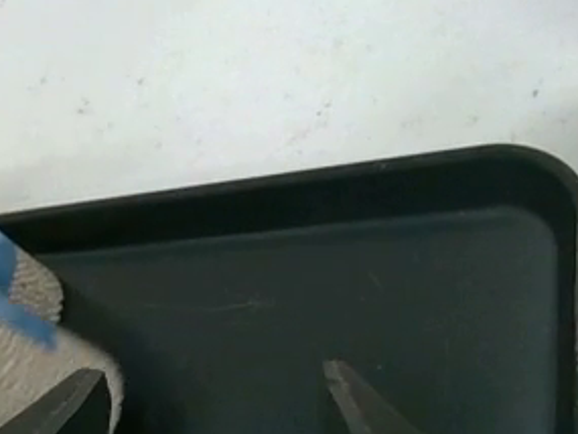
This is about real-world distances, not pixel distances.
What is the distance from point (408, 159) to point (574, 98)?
7.5cm

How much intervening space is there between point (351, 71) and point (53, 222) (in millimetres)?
172

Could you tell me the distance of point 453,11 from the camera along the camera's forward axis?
39.9cm

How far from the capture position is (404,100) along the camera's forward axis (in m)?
0.38

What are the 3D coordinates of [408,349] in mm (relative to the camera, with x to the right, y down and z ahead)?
(46, 51, 308)

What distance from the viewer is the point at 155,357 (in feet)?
1.18

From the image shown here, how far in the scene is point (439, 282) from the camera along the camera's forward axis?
319 millimetres

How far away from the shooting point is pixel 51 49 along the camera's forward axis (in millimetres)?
551

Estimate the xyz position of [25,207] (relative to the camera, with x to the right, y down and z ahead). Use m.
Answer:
(-0.157, -0.005, 0.467)

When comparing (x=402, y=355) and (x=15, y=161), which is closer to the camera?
(x=402, y=355)

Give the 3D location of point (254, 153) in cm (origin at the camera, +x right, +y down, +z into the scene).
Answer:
(-1.8, -3.2, 40.6)

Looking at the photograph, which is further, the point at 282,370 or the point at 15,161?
the point at 15,161

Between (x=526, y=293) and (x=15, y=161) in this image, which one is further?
(x=15, y=161)

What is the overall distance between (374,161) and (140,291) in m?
0.13

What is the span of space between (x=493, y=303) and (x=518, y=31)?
0.453ft

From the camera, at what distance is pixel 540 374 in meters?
0.28

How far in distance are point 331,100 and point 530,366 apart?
0.17 m

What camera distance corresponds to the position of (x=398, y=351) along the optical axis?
0.31 metres

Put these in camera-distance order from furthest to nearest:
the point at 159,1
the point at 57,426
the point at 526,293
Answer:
the point at 159,1 → the point at 526,293 → the point at 57,426

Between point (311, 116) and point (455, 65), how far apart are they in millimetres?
72

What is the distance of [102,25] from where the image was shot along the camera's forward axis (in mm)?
537

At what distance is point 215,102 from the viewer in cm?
44.0

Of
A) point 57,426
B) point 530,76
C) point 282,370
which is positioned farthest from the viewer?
point 530,76
